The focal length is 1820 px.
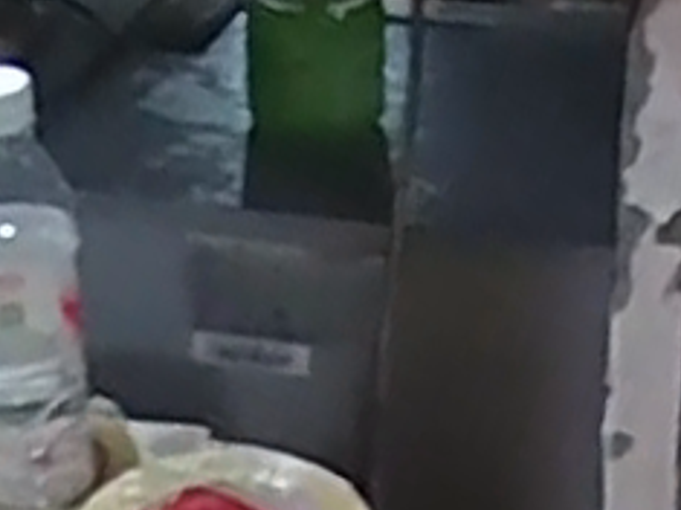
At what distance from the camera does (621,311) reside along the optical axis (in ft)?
2.78

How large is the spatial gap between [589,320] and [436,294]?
0.08 metres

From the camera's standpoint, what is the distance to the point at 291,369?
40.98 inches

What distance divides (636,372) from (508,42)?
171 mm

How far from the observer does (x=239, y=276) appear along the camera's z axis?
102.5 centimetres

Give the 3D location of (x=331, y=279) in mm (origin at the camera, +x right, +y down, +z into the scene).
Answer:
(-5, 13, 1009)

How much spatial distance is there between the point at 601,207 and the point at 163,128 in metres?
0.26

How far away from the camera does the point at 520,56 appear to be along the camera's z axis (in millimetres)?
889

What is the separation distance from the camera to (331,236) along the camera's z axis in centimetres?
100.1

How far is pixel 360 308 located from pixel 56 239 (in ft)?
0.83

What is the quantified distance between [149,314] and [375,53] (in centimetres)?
22.0

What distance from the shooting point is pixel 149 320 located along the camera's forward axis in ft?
3.45

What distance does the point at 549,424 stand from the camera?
1.02 meters

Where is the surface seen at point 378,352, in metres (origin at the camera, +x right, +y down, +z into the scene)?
(0.021, 0.054, 1.019)

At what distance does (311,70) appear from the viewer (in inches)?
43.13

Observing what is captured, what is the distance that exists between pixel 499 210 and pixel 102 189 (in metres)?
0.23

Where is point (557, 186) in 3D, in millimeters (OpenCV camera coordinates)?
(113, -36, 944)

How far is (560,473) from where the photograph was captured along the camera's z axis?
103.1 centimetres
